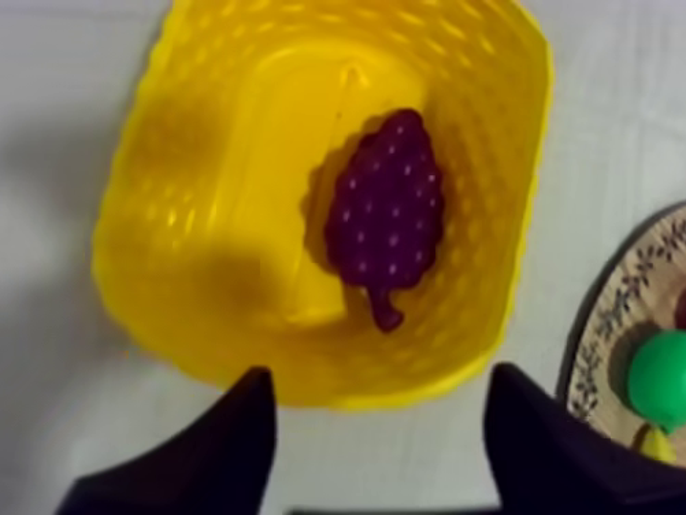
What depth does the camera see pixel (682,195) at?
0.362 m
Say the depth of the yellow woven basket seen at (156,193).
0.272 m
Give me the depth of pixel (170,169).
0.282 m
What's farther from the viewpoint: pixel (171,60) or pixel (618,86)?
Pixel (618,86)
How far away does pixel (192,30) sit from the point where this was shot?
0.252 m
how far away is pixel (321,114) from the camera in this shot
0.341 m
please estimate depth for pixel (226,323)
0.288 m
